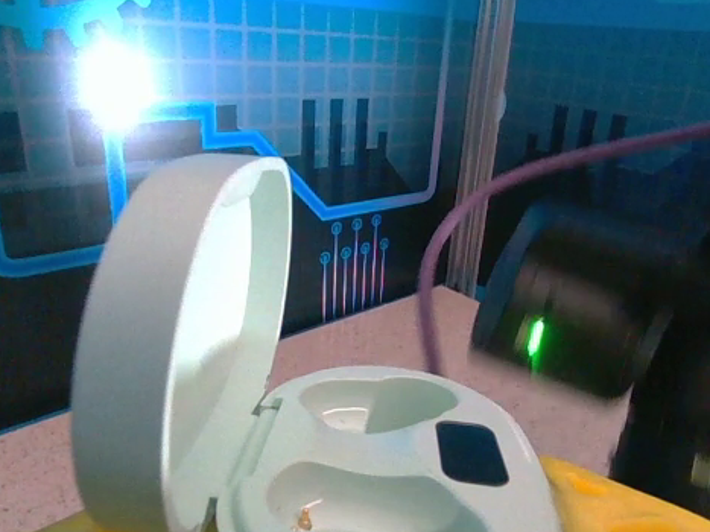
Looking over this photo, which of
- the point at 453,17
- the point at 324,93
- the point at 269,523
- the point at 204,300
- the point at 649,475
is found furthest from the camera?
the point at 453,17

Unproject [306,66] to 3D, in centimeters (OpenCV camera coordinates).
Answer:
(-5.7, -23.5, 70.4)

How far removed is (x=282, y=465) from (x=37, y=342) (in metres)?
0.61

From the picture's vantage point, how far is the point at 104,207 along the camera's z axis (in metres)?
0.60

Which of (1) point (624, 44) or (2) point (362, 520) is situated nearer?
(2) point (362, 520)

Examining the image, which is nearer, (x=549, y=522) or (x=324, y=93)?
(x=549, y=522)

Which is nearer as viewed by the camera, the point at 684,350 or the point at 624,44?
the point at 684,350

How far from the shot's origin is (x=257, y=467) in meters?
0.07

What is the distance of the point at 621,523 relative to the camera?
6.4 cm

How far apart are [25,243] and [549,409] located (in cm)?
56.1

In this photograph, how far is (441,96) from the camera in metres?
0.86

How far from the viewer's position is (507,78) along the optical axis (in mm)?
879

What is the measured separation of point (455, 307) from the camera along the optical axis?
0.89 m

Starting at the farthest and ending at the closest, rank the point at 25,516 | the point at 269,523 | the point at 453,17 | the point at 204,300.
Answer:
the point at 453,17
the point at 25,516
the point at 204,300
the point at 269,523

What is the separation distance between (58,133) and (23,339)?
0.20 m

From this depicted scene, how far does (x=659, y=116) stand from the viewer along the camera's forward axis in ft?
2.37

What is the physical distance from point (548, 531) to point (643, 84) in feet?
2.61

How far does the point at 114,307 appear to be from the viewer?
5.1 centimetres

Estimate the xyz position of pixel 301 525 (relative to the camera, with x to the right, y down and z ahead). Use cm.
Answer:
(-0.6, 2.9, 6.6)

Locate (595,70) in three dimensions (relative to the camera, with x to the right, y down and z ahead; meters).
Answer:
(0.320, -0.260, 0.774)

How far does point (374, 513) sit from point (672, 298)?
181mm

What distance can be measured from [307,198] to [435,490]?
71.2 centimetres

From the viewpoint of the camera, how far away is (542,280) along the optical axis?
0.711ft
